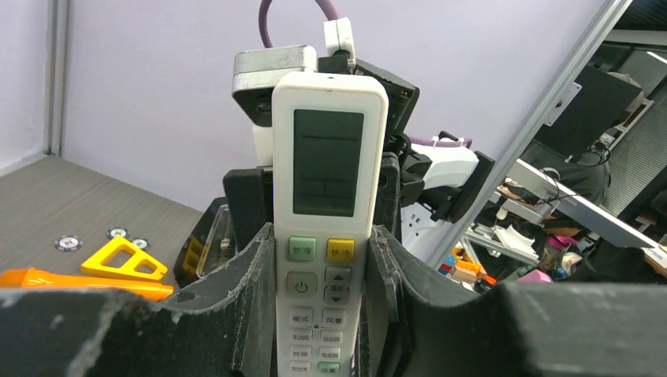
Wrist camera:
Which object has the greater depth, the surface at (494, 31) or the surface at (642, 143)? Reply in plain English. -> Given the surface at (494, 31) and the surface at (642, 143), the farther one from the lens is the surface at (642, 143).
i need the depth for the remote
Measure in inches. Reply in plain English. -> Looking through the camera, the remote is about 4.2in away.
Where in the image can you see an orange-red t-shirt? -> I can't spot any orange-red t-shirt.
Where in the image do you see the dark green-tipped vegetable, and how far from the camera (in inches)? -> I can't spot any dark green-tipped vegetable.
